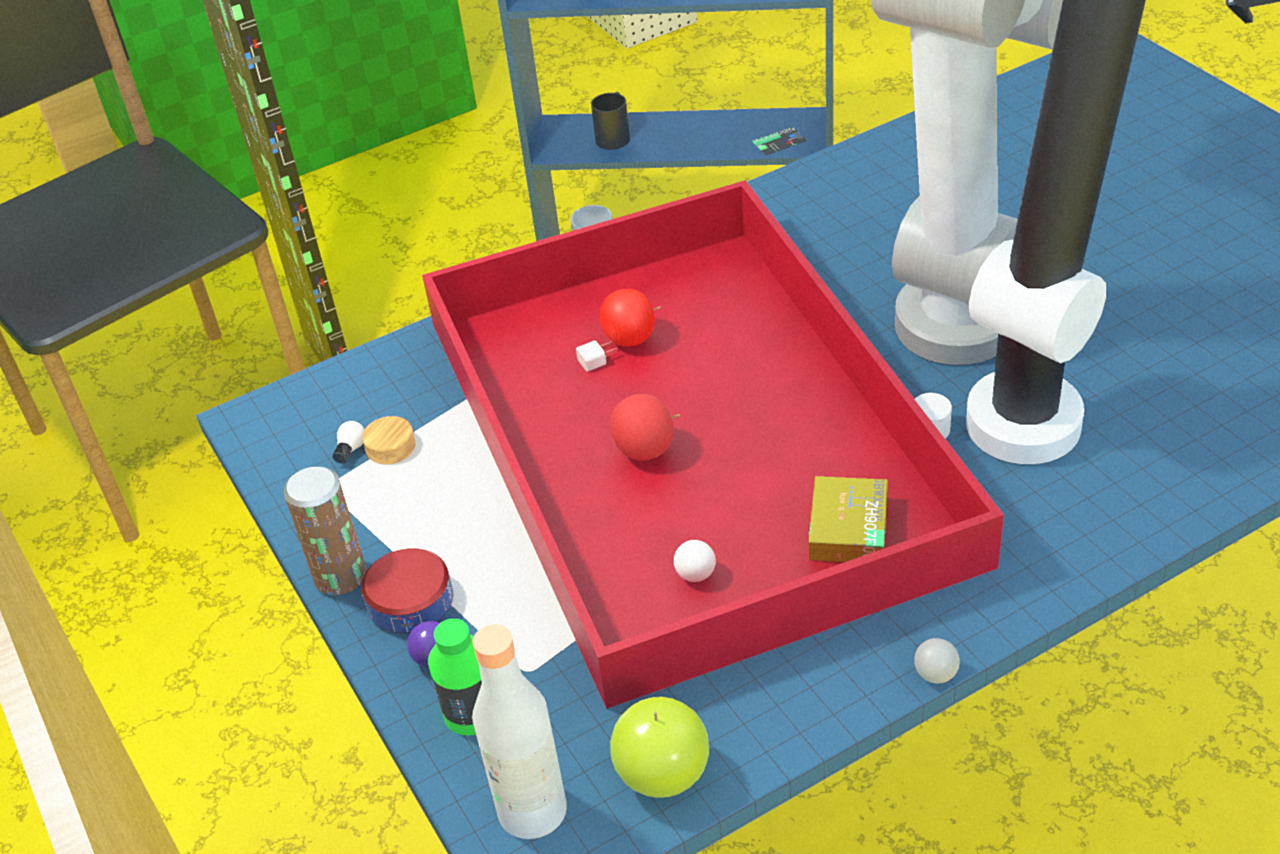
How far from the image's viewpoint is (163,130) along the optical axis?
3323 millimetres

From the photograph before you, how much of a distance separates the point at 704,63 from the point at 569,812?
267.9 centimetres

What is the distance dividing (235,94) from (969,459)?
5.277ft

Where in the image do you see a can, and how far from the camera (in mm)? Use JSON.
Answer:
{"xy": [325, 530], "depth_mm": 1504}

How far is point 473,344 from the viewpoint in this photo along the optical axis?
71.97 inches

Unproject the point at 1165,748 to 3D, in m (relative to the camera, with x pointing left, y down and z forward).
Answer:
(-0.757, 0.463, 2.301)

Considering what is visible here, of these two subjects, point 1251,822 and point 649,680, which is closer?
point 649,680

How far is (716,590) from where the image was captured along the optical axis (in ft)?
5.025

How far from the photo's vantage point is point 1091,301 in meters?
1.518

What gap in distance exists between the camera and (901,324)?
1.753 m

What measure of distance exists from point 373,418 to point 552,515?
26.3cm

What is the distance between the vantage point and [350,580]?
5.117ft

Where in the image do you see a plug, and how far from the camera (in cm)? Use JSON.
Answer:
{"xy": [594, 354], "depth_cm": 176.7}

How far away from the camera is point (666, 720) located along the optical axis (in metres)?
1.337

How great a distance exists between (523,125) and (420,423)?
1.258 meters

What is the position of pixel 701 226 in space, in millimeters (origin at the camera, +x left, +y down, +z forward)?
(-73, -239, 1902)

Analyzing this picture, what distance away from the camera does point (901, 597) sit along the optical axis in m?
1.499

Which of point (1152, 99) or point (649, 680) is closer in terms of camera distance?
point (649, 680)

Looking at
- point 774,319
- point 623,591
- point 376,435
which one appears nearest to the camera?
point 623,591
